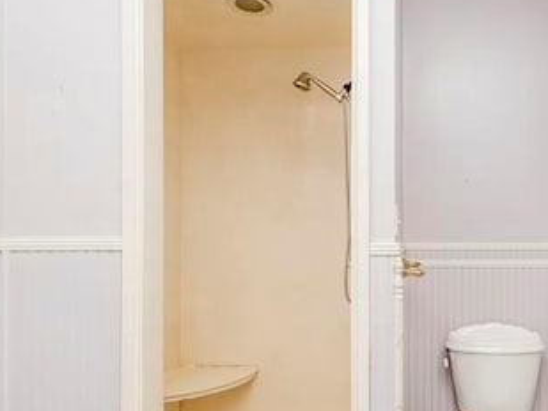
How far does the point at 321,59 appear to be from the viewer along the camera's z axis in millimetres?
2675

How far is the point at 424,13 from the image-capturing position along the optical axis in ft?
7.69

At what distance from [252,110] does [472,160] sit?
113 centimetres

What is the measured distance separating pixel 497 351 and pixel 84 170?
163cm

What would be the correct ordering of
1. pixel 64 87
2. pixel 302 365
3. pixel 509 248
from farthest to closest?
pixel 302 365
pixel 509 248
pixel 64 87

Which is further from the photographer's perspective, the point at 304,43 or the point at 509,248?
the point at 304,43

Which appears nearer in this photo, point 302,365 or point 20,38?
point 20,38

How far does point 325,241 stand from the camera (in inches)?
104

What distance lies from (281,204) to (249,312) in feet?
1.89

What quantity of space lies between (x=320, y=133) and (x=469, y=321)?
3.85 ft

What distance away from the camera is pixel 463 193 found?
2.28 meters

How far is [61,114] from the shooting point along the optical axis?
1.67 metres

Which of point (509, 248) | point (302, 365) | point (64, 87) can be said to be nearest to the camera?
point (64, 87)

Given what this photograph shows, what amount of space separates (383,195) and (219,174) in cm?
142

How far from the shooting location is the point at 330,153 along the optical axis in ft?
8.71

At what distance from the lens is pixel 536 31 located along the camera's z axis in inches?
88.1

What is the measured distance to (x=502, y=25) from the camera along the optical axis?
2270 mm

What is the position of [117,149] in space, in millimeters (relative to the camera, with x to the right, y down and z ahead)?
(-443, -158, 1642)

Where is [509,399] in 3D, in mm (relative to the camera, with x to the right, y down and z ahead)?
(949, 780, 1948)

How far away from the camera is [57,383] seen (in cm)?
162

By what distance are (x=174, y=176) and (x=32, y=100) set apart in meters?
1.08

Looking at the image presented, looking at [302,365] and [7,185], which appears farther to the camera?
[302,365]

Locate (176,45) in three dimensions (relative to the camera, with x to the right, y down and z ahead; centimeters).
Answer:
(-46, -78, 276)
